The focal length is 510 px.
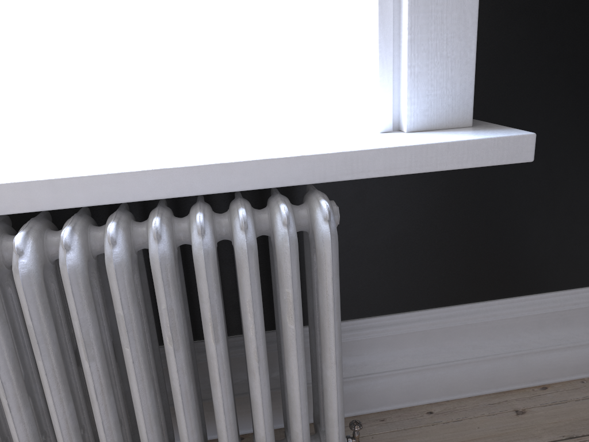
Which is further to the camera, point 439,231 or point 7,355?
point 439,231

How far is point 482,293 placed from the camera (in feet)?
5.35

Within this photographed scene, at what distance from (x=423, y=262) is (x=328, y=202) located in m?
0.57

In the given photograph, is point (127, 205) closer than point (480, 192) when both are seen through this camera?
Yes

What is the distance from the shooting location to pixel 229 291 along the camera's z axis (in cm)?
148

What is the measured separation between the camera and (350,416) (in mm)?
1644

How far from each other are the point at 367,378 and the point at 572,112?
1.01m

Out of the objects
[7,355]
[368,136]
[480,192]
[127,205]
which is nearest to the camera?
[7,355]

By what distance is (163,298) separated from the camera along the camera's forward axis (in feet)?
3.42

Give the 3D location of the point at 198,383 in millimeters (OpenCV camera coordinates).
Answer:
(-254, 401, 1344)

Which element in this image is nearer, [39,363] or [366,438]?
[39,363]

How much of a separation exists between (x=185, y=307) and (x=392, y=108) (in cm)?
72

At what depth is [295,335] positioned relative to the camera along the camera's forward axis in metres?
1.12

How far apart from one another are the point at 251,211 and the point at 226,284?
17.2 inches

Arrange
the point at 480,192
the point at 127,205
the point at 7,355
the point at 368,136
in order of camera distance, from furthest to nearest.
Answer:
the point at 480,192
the point at 368,136
the point at 127,205
the point at 7,355

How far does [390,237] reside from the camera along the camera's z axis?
151 centimetres

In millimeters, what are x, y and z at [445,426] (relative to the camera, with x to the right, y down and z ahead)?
(467, 604, 1576)

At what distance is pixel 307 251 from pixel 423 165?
35cm

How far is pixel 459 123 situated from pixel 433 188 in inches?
9.7

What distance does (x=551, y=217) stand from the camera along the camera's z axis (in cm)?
158

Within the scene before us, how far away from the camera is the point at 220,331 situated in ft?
3.59

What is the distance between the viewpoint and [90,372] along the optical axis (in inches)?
41.9

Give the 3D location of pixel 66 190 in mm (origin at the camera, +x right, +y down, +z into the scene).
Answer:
(-462, -83, 1032)
